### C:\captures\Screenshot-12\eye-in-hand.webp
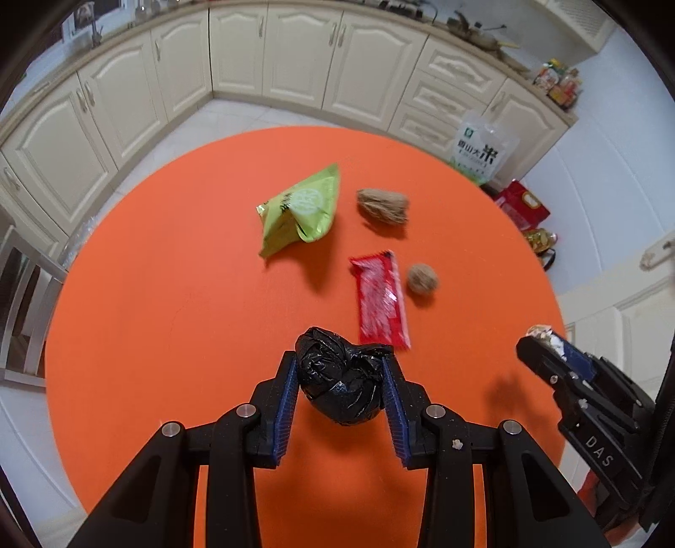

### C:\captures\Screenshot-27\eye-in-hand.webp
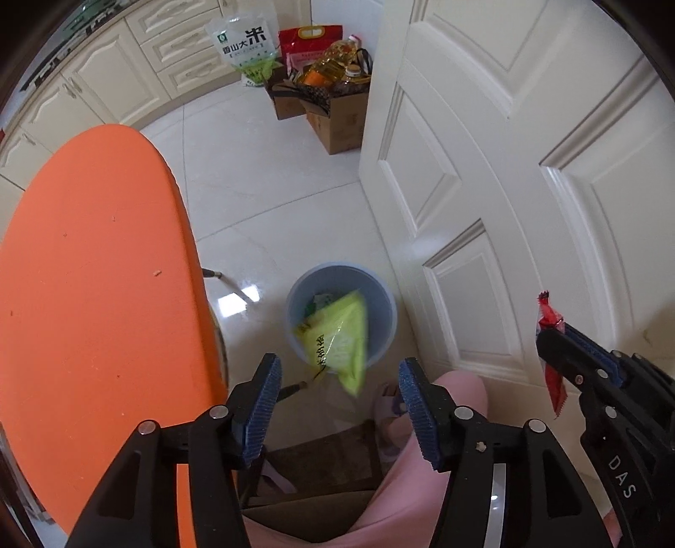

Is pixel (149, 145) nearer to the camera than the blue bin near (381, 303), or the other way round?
Pixel (149, 145).
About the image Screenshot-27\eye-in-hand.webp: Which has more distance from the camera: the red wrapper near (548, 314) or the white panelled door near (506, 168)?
The white panelled door.
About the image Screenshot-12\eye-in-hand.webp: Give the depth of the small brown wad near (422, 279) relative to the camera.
7.9 in.
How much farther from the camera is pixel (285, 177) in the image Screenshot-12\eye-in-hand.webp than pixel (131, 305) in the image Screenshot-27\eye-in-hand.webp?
4.7 in.
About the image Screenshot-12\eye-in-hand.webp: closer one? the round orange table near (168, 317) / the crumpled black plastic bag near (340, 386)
The crumpled black plastic bag.
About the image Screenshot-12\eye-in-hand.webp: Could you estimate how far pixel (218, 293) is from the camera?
7.4 in.
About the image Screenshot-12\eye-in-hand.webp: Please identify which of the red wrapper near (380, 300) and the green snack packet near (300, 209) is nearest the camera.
The green snack packet.
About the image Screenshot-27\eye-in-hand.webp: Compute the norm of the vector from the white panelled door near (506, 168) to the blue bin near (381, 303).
16.8 in.
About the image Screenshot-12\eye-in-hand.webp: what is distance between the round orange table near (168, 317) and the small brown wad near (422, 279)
7.9 in.
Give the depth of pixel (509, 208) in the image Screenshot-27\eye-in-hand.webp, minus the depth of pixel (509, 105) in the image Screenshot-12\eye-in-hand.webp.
-21.3 in.
